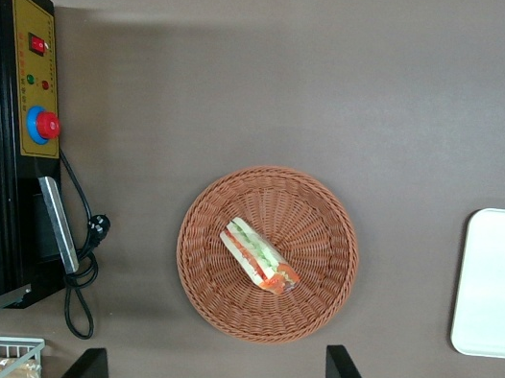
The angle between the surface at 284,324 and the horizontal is 48°.
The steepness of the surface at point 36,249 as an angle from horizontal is 89°.
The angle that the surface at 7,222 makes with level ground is 45°.
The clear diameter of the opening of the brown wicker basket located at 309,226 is 27.3 cm.
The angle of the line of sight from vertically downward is 4°.
